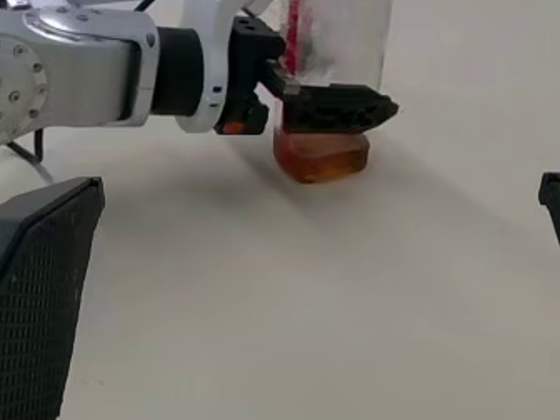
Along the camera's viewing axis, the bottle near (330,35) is 356 millimetres out.
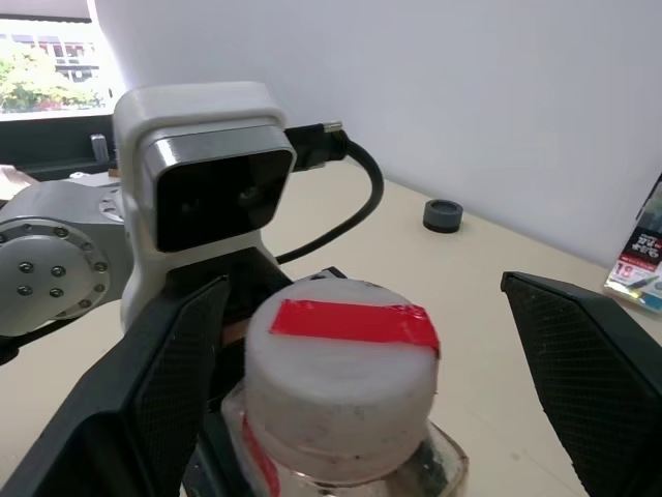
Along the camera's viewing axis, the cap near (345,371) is 78 millimetres out.
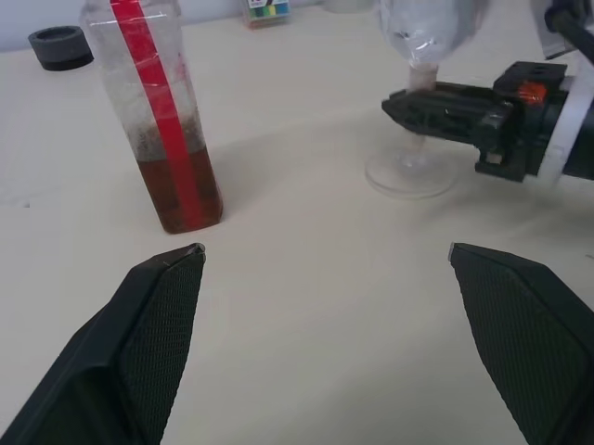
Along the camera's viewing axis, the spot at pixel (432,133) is 228 millimetres out.
